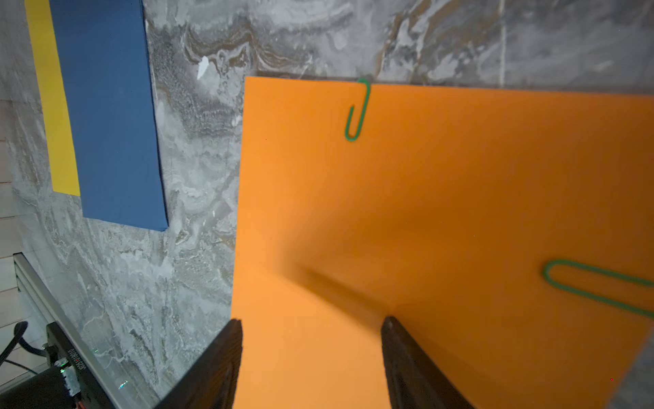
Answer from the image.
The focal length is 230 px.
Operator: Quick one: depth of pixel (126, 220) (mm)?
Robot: 196 mm
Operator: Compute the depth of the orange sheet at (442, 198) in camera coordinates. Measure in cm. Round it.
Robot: 8 cm
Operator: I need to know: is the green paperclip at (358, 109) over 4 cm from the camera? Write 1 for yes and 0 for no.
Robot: 1
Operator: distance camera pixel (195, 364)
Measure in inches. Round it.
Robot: 3 in
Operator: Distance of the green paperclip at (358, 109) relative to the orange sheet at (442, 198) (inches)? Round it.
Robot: 2 in
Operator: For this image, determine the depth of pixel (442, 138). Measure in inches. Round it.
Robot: 3 in
